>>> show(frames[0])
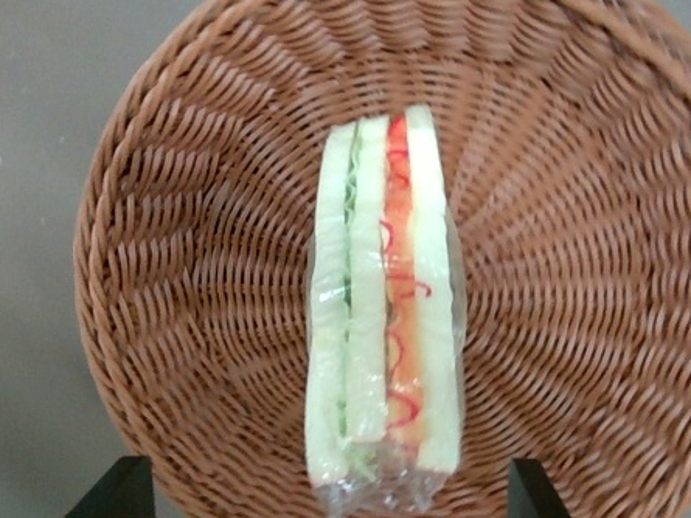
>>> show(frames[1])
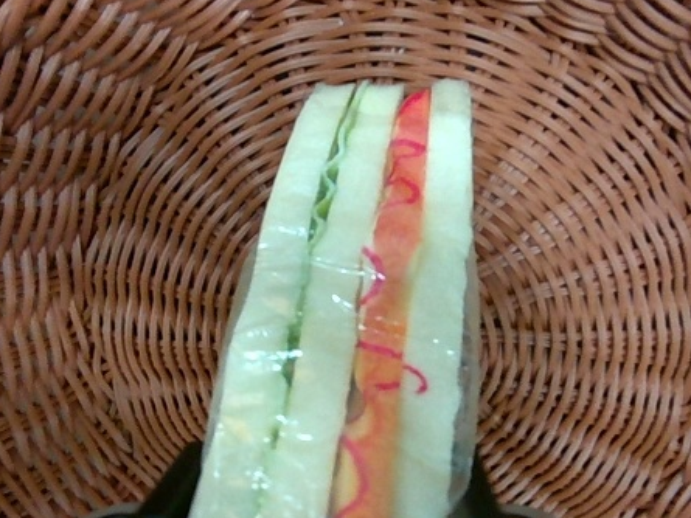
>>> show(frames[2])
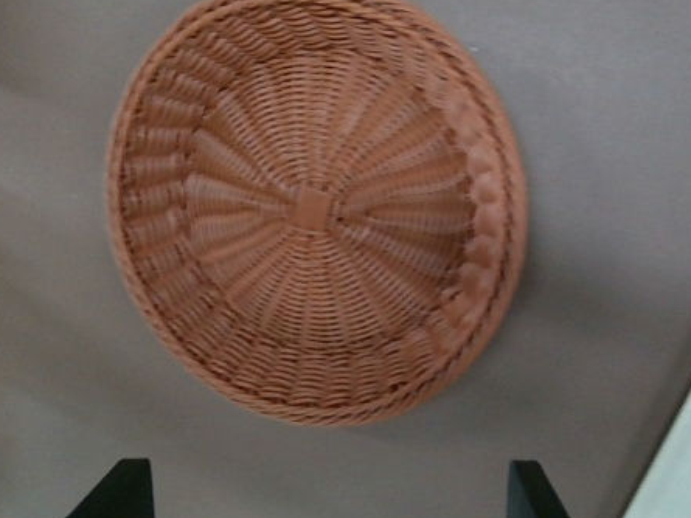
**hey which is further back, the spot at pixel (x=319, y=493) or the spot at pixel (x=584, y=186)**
The spot at pixel (x=319, y=493).

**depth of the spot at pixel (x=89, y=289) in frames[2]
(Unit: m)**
The camera is 0.532 meters from the spot at pixel (x=89, y=289) in frames[2].

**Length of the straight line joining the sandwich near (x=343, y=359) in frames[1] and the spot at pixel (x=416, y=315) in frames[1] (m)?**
About 0.019 meters apart.

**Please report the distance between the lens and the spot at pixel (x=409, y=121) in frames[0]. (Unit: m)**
0.243 meters or so.

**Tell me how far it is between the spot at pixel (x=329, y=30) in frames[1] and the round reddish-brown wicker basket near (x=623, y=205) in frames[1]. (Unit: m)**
It's about 0.108 meters.

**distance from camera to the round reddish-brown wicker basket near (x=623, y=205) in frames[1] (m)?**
0.188 meters, roughly.

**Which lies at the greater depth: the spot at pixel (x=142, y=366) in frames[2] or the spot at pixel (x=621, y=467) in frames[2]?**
The more distant is the spot at pixel (x=142, y=366) in frames[2].

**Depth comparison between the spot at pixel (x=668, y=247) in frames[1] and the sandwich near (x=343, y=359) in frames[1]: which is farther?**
That would be the spot at pixel (x=668, y=247) in frames[1].

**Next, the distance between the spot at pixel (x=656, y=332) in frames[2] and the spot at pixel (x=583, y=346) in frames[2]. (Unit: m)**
I get 0.048 meters.

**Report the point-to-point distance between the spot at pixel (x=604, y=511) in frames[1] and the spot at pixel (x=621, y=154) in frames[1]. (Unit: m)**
Just about 0.125 meters.

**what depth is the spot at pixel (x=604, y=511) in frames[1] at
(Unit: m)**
About 0.207 meters.

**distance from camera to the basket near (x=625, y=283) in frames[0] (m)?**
It's 0.276 meters away.

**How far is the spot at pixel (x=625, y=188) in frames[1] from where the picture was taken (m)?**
It's 0.184 meters away.

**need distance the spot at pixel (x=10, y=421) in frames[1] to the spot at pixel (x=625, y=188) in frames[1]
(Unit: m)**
Roughly 0.215 meters.

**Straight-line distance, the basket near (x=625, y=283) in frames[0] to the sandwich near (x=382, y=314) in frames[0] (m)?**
I'd say 0.140 meters.

